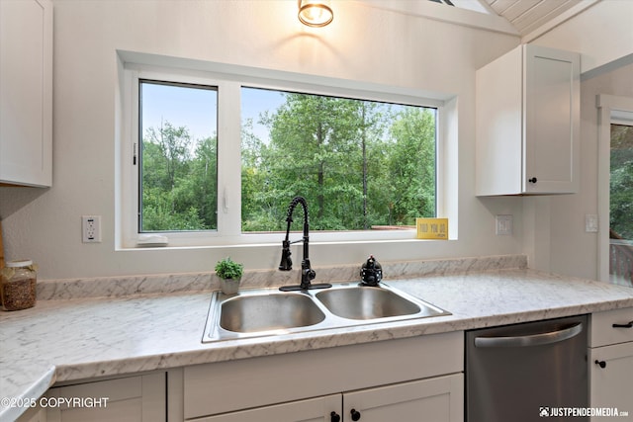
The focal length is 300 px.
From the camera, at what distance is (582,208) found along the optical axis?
210 cm

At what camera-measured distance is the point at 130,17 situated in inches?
52.0

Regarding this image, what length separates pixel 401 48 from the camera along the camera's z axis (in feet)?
5.64

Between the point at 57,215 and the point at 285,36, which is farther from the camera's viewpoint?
the point at 285,36

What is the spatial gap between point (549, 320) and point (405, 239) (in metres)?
0.82

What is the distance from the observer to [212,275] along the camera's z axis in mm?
1405

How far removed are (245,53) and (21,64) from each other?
0.85 meters

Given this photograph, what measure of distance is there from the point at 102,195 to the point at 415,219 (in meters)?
1.70

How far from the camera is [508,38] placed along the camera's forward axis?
76.2 inches

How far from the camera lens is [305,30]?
61.1 inches

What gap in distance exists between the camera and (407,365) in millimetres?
994

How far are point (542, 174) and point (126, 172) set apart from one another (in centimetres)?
209

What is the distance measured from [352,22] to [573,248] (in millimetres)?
2110

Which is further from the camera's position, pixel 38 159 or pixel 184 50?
pixel 184 50

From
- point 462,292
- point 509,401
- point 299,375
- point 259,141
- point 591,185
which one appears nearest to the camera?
point 299,375

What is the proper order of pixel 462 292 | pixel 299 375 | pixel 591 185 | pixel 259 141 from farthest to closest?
pixel 591 185 > pixel 259 141 > pixel 462 292 > pixel 299 375

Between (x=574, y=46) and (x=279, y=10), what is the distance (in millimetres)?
1663

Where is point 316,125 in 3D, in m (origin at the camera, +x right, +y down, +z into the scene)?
(0.00, -0.51, 1.76)

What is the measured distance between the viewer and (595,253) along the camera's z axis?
2148 millimetres

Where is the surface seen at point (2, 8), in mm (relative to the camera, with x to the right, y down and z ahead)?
(-981, -633, 929)

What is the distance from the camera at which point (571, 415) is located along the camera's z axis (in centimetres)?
119

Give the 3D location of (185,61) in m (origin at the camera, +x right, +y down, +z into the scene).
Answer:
(-0.63, -0.72, 1.43)

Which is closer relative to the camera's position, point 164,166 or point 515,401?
point 515,401
